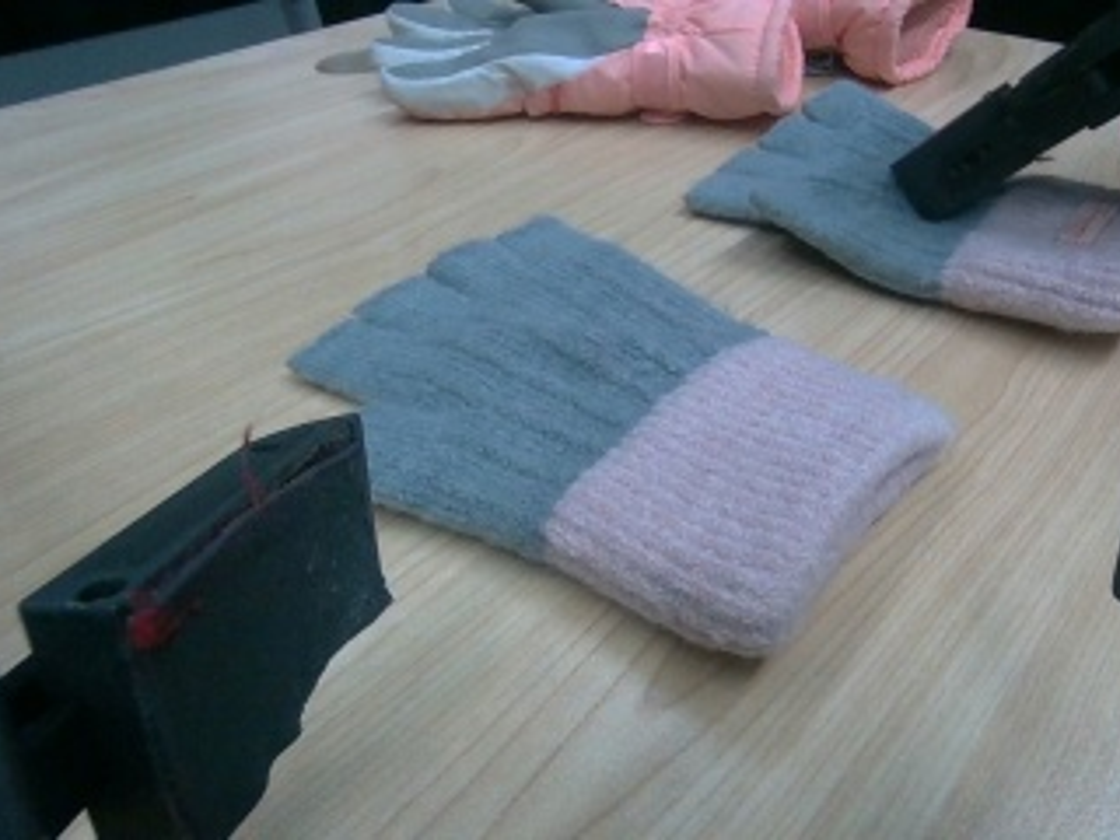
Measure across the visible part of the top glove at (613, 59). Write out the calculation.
Actual size ≈ 19.6 cm
Edge pixels: (376, 59), (799, 59)
Size in pixels = 799 - 376 = 423 px
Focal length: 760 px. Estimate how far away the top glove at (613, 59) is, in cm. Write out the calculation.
Distance = focal length * actual size / size in pixels = 760 * 19.6 / 423 = 35.2 cm
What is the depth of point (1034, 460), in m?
0.177
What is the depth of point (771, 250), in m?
0.254
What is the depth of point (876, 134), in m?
0.285
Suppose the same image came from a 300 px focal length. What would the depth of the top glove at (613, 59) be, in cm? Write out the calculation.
Distance = focal length * actual size / size in pixels = 300 * 19.6 / 423 = 13.9 cm
